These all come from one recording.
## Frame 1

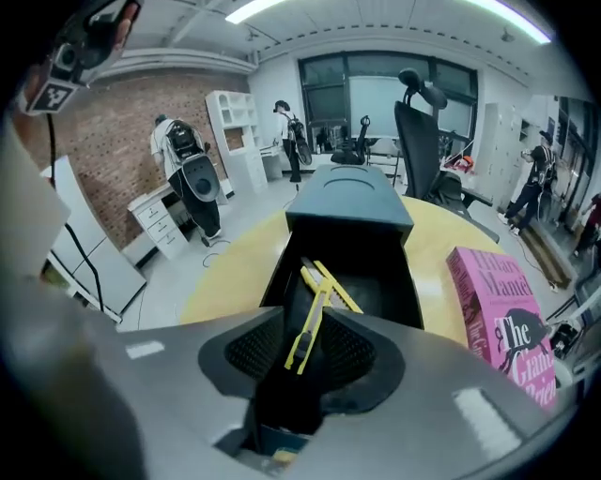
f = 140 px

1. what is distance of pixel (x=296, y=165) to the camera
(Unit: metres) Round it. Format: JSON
{"value_m": 2.4}
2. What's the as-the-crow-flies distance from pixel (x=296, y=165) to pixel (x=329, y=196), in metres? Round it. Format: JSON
{"value_m": 2.6}
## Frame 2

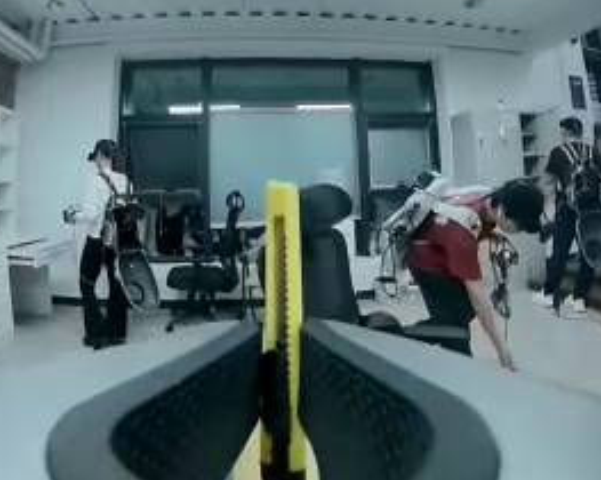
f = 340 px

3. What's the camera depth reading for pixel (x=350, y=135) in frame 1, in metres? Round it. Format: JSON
{"value_m": 2.4}
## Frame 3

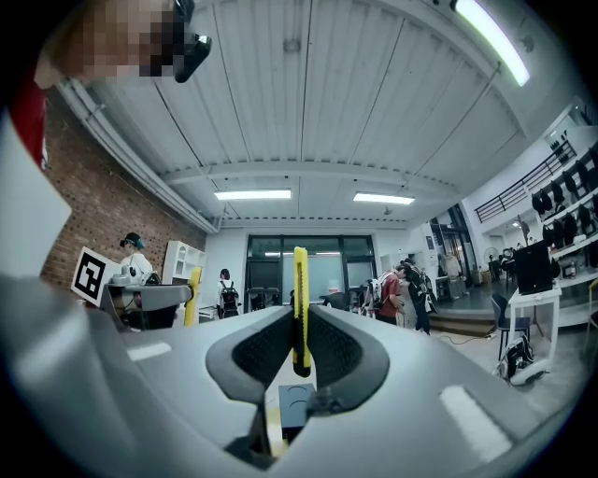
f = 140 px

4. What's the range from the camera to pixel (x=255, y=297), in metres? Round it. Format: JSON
{"value_m": 3.3}
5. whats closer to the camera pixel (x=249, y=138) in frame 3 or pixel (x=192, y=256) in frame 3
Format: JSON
{"value": "pixel (x=249, y=138) in frame 3"}
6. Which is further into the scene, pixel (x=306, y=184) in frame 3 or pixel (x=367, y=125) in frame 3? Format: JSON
{"value": "pixel (x=306, y=184) in frame 3"}
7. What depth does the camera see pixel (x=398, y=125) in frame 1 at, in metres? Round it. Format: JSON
{"value_m": 0.4}
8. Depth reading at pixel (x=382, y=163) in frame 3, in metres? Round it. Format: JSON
{"value_m": 1.8}
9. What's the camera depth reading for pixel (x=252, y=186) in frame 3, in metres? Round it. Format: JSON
{"value_m": 2.3}
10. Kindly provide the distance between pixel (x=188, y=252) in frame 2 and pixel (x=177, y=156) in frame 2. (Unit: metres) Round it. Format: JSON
{"value_m": 1.0}
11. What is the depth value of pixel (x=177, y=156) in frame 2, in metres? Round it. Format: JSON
{"value_m": 3.3}
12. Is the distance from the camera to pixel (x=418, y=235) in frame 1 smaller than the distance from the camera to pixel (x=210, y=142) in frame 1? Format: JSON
{"value": true}
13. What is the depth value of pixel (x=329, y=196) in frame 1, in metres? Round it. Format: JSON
{"value_m": 0.2}
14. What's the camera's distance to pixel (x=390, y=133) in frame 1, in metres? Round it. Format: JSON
{"value_m": 2.1}
